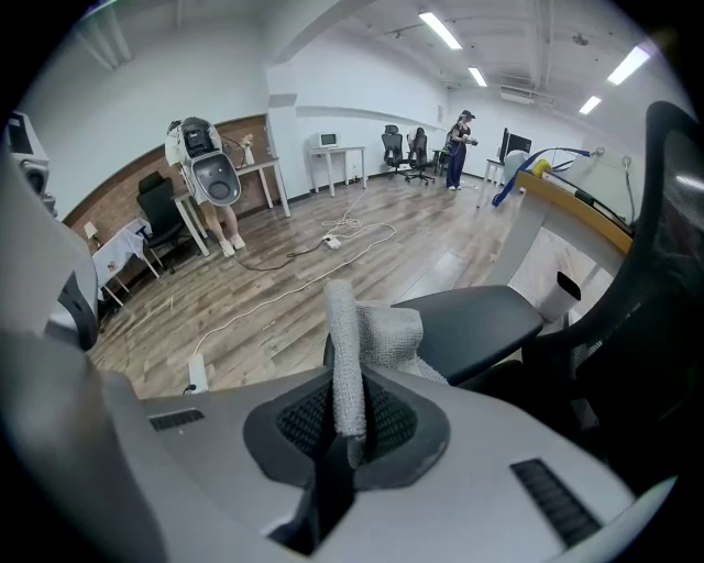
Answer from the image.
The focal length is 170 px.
camera range to the cloth @ [354, 341]	0.10 m
farther from camera (the point at [388, 212] vs the armrest @ [475, 321])	the point at [388, 212]
nearer of the point at [420, 249] and the point at [405, 191]	the point at [420, 249]
the point at [410, 186] distance from viewpoint	2.83 m
nearer item, the point at [307, 188] vs the point at [224, 264]	the point at [224, 264]
sensor-to-point at [217, 296] distance	1.06 m
